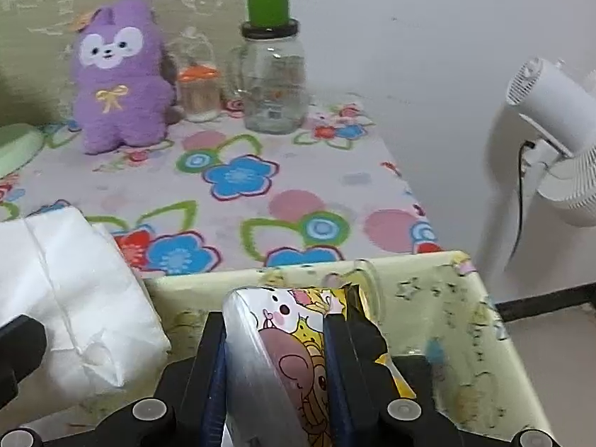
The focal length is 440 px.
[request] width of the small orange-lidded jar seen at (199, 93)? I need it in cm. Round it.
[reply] 6 cm
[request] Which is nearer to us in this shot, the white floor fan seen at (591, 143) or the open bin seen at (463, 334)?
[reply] the open bin
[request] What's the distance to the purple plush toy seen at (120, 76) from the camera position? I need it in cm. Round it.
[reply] 52 cm
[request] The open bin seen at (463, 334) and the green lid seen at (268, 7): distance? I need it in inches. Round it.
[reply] 17 in
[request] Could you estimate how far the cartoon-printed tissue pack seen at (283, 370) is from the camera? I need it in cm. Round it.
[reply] 10 cm
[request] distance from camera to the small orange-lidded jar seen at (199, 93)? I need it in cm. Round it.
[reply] 58 cm
